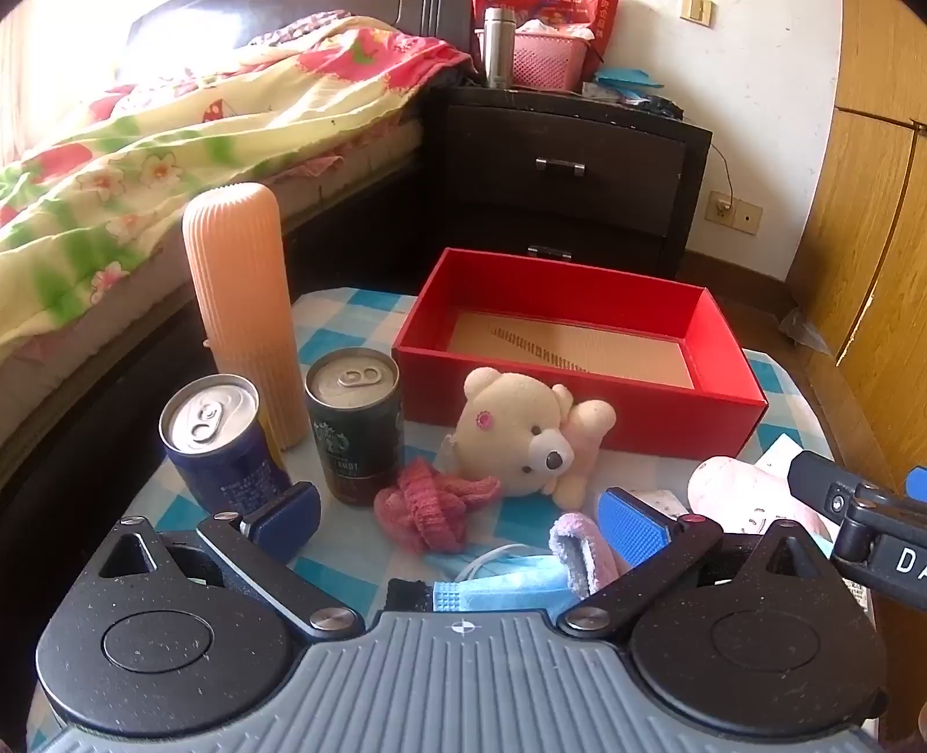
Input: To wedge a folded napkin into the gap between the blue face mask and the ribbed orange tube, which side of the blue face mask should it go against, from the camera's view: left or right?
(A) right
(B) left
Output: B
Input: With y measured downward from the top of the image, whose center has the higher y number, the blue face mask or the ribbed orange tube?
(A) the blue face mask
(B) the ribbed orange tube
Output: A
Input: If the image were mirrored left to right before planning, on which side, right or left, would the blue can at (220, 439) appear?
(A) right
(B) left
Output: A
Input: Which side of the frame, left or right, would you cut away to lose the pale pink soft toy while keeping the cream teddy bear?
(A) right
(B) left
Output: A
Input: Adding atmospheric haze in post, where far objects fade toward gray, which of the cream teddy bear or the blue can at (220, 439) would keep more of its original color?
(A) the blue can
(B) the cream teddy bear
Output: A
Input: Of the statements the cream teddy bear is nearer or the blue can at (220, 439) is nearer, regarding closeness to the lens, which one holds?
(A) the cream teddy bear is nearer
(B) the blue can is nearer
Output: B
